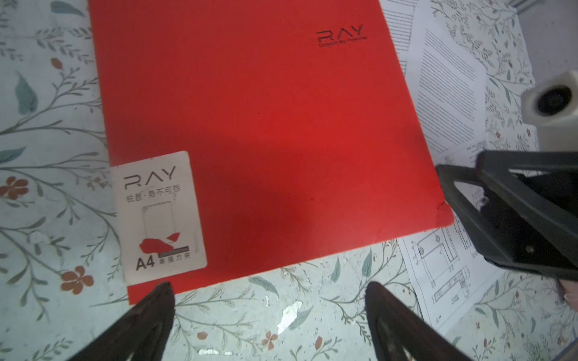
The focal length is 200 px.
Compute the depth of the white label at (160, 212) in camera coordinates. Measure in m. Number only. 0.143
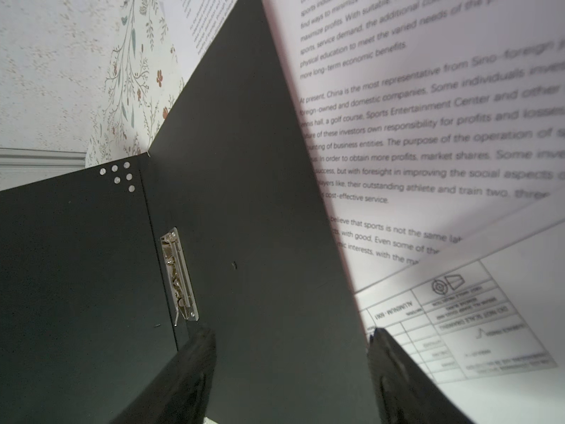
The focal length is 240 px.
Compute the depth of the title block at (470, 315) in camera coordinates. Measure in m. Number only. 0.095
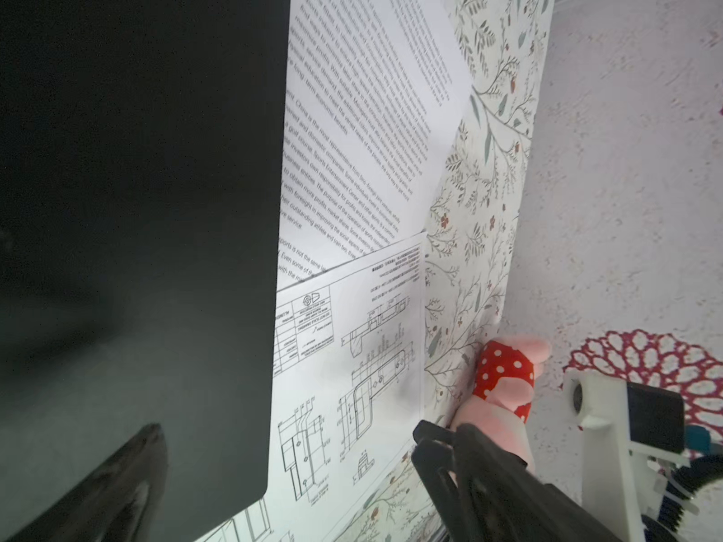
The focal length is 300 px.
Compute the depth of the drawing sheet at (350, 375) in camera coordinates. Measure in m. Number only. 0.229
